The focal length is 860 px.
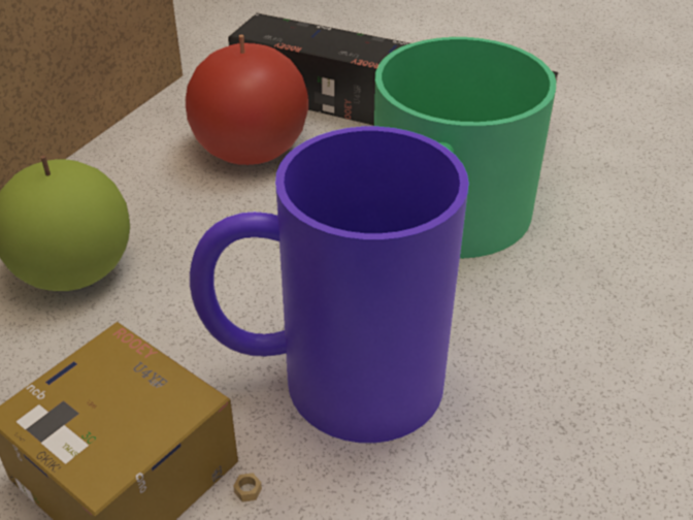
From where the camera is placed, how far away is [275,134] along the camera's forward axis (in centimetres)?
47.7

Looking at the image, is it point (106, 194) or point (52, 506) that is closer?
point (52, 506)

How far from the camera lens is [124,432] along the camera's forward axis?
0.309 metres

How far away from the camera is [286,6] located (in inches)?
26.55

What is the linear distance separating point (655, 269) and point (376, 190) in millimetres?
171

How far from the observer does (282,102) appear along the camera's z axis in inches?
18.57

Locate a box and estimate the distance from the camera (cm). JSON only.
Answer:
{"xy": [116, 433], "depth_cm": 30.9}

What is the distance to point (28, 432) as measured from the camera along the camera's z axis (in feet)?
1.013

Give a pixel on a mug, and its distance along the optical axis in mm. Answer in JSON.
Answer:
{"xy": [482, 148], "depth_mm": 402}

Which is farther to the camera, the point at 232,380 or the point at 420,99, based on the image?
the point at 420,99

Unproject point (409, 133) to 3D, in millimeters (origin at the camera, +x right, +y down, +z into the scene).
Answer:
(25, -49, 334)

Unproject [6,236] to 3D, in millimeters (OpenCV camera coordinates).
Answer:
(-157, -11, 390)

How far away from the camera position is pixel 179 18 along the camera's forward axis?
66.0 cm

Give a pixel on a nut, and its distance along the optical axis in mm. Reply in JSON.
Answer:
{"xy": [244, 481], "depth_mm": 340}

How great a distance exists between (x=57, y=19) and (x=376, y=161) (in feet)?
0.772

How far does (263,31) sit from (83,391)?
12.00 inches

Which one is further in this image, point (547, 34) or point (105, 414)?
point (547, 34)

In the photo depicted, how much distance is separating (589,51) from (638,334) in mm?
281

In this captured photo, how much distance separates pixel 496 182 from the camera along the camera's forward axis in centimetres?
41.7

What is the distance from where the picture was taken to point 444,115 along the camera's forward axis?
1.602 feet
